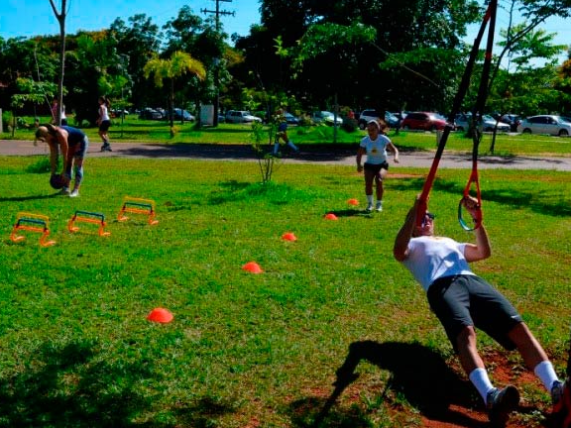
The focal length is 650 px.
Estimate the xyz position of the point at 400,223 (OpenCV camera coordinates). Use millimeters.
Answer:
(1894, 155, 10648)

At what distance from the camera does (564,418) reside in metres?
3.90

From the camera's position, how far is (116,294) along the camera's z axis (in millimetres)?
6387

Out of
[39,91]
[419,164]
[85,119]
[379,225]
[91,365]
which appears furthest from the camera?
[85,119]

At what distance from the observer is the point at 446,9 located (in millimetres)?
28246

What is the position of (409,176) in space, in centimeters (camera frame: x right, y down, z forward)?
(352, -105, 1839)

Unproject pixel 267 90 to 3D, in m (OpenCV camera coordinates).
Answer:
(-0.40, -2.71, 14.18)

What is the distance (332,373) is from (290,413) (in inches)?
27.7

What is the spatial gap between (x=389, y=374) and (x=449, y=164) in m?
18.7

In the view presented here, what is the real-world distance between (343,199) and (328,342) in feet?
26.6

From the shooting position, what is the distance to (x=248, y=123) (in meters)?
61.2

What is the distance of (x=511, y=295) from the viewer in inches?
267

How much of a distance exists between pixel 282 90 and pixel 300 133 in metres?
1.06

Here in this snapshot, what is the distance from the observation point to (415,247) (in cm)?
504

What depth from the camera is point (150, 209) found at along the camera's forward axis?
419 inches

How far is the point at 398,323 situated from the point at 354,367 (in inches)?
43.5

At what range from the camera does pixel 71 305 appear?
237 inches

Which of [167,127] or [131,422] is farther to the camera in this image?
[167,127]

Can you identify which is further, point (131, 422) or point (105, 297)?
point (105, 297)

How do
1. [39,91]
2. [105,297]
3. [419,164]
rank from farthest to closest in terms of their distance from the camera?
[419,164] → [39,91] → [105,297]

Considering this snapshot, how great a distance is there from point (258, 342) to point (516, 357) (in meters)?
2.07

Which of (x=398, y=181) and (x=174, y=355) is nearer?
(x=174, y=355)

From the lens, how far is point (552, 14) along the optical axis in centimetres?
1658
